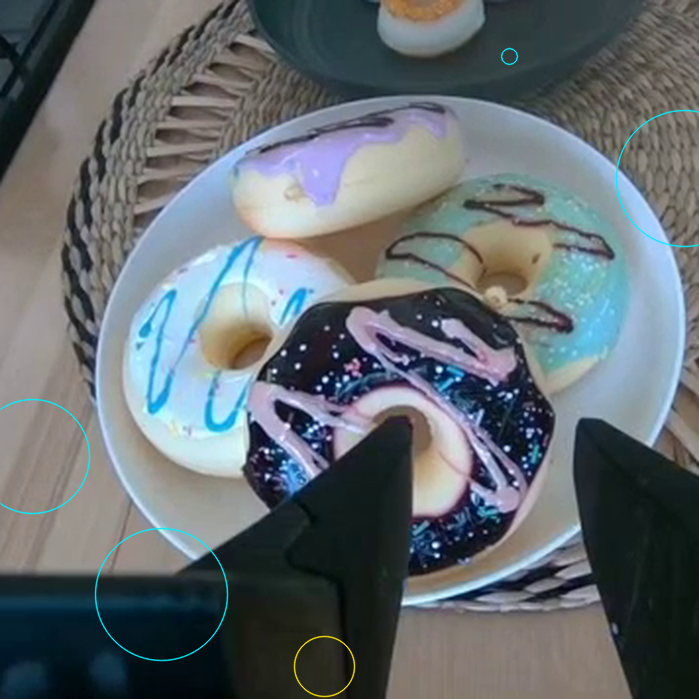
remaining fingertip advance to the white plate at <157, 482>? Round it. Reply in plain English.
The white plate at <157, 482>: 0.07m.

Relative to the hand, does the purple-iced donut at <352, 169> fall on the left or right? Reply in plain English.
Hmm, left.

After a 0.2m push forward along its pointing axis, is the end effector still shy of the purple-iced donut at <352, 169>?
No.

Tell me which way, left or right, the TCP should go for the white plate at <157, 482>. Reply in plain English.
Left.

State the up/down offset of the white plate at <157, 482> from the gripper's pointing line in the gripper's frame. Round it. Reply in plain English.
0.04m down in the wrist view.

